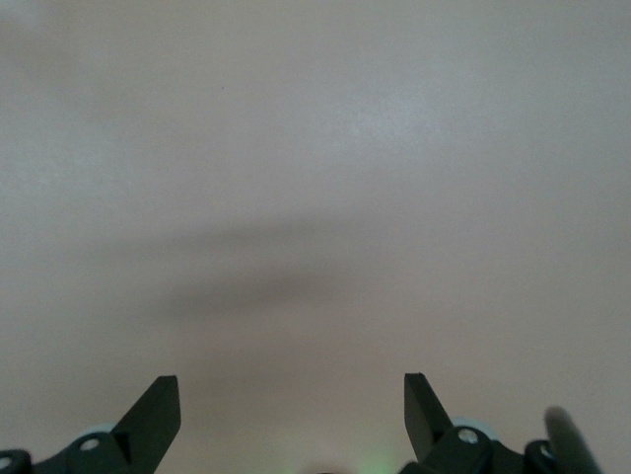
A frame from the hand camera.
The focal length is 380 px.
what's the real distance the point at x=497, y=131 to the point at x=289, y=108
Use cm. 32.0 cm
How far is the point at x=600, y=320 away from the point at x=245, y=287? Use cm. 59.7 cm
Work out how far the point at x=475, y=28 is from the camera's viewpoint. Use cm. 55.4 cm
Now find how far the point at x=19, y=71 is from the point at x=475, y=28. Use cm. 69.6 cm
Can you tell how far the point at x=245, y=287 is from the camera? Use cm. 63.9 cm
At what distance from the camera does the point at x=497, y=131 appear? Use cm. 58.0 cm
